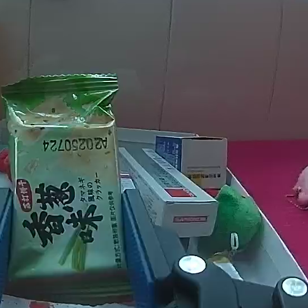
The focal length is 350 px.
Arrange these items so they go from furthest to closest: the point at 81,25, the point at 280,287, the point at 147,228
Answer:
the point at 81,25
the point at 147,228
the point at 280,287

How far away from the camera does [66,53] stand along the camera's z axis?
448 millimetres

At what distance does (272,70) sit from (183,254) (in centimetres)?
51.7

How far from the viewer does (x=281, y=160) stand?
512 mm

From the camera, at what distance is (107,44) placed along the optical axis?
1.505 ft

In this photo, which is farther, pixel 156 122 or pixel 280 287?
pixel 156 122

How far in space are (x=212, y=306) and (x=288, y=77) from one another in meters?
0.559

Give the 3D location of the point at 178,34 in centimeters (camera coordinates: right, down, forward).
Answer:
(3.8, -16.6, 48.1)

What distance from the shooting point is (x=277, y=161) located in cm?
51.0

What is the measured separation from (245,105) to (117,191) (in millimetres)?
473

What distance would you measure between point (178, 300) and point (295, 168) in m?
0.454

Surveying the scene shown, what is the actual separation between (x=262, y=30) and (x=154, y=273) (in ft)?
1.691

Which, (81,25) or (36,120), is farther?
(81,25)

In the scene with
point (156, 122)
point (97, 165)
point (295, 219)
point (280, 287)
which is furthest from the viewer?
point (156, 122)

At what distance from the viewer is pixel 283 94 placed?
571mm

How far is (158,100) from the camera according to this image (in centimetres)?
51.0

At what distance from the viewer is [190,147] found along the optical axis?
1.087 feet

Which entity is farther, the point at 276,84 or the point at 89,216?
the point at 276,84

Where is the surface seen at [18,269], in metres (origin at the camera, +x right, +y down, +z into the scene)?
(-0.040, 0.037, 0.100)

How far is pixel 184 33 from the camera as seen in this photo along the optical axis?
0.483 metres

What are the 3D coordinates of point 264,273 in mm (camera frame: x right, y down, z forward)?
(92, 96, 263)

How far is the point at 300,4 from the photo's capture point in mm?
521

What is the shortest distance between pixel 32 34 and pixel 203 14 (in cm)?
24.6
